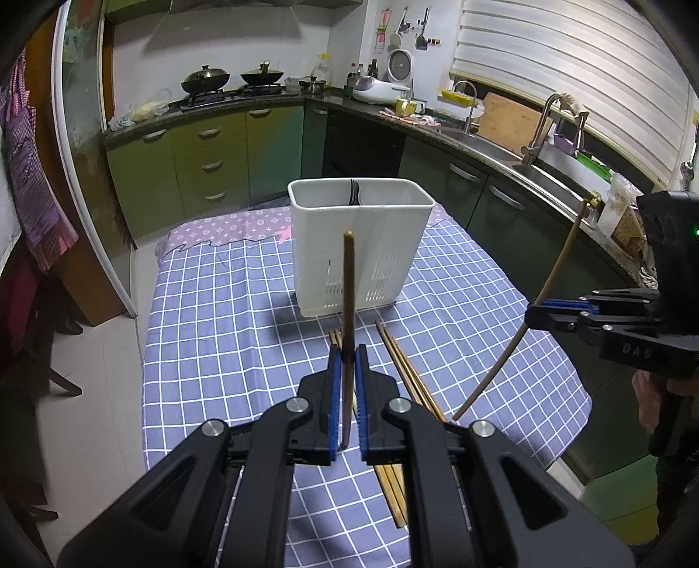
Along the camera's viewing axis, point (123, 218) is 1.24m out.
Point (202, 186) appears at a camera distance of 1.44m.
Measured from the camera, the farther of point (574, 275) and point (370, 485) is point (574, 275).
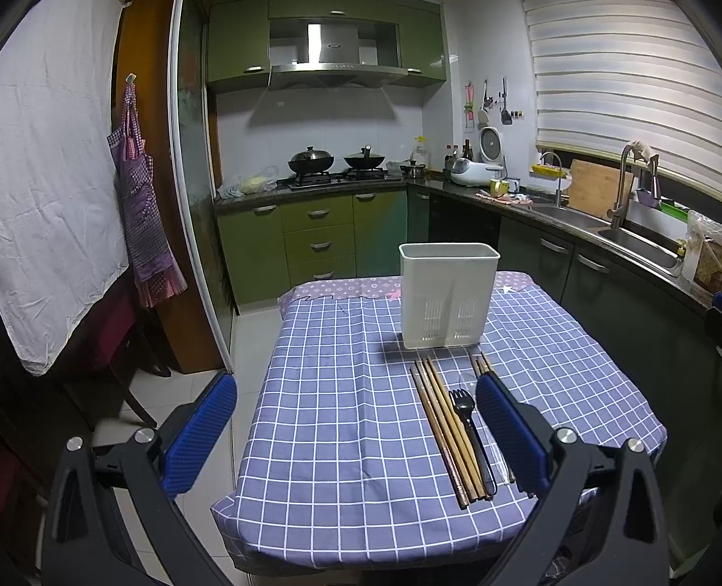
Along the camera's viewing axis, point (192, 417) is 0.08m out.
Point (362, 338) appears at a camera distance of 0.49m.
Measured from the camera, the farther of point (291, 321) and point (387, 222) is point (387, 222).
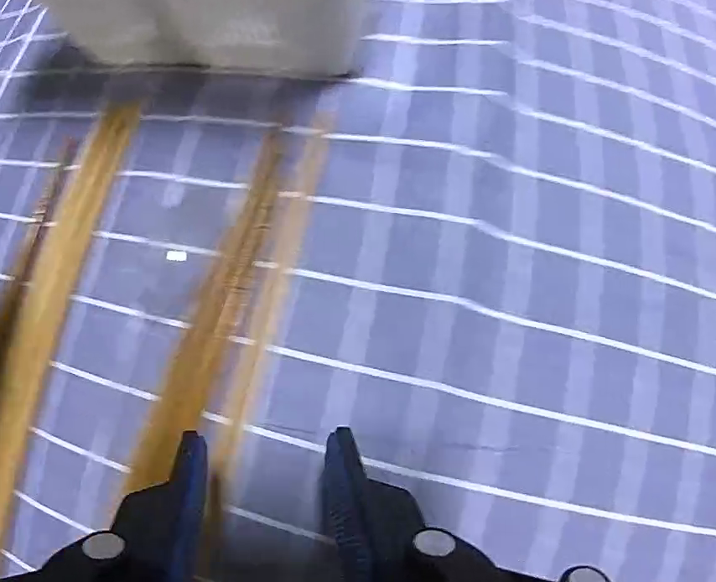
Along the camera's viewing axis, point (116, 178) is 0.19m out.
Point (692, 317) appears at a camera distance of 0.16m.
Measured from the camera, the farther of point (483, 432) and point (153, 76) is point (153, 76).
